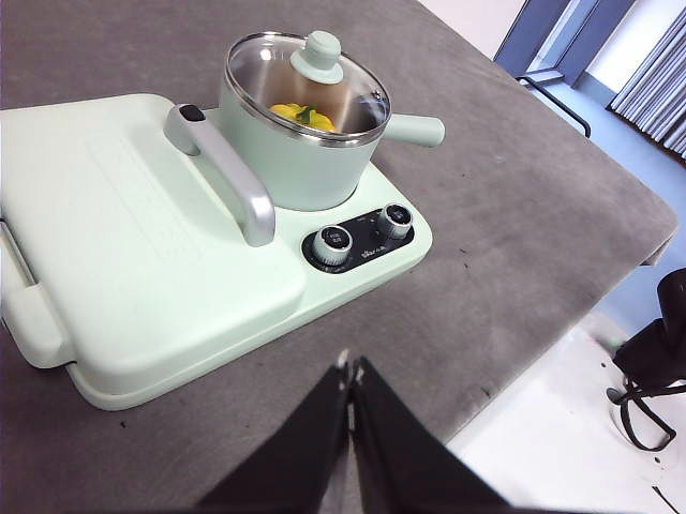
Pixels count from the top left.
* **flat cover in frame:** Yes
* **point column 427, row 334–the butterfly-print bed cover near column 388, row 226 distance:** Not in this picture
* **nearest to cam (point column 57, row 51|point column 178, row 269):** Point column 178, row 269
